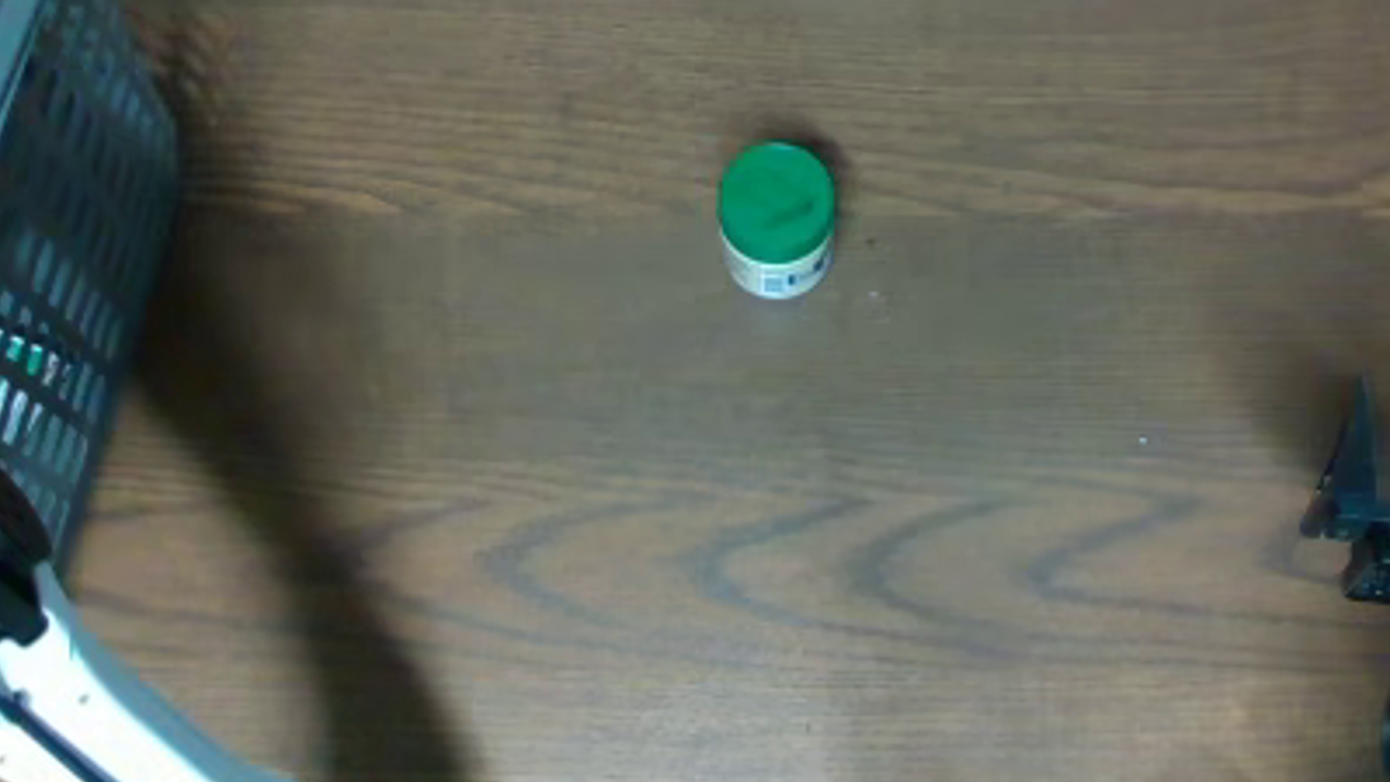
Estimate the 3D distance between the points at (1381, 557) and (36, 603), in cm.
53.9
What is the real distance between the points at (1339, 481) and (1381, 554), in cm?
3.6
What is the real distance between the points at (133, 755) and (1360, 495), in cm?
51.9
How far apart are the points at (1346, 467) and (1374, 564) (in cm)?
4.4
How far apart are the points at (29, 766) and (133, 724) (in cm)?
3.8
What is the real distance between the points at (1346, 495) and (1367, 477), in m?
0.014
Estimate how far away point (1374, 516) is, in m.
0.707
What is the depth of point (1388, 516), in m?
0.700
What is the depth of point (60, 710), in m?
0.575
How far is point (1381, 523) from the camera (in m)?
0.699
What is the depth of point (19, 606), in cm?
54.5
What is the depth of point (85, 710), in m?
0.581
